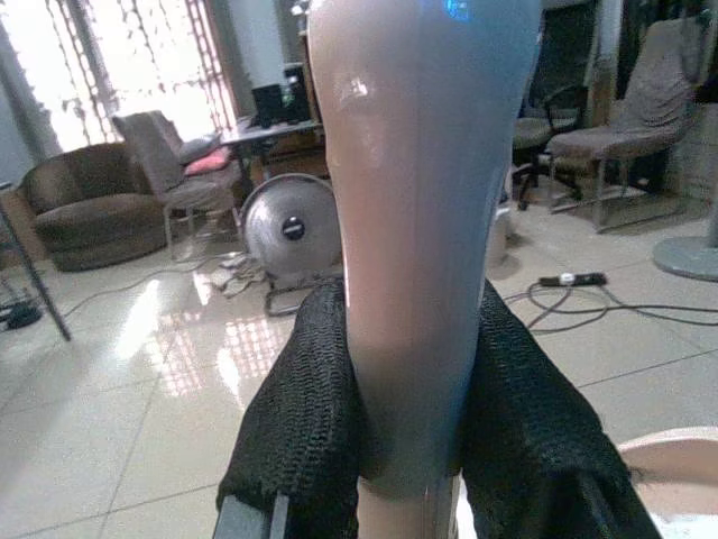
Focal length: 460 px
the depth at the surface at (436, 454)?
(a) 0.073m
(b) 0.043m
a
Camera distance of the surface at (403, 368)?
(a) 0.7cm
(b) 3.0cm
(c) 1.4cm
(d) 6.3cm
d
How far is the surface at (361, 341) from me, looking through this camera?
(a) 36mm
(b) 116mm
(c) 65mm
c
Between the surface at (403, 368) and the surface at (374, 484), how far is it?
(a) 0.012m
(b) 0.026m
b
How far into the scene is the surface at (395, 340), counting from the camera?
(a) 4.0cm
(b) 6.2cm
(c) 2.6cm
b
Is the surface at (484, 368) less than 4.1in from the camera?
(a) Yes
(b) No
a
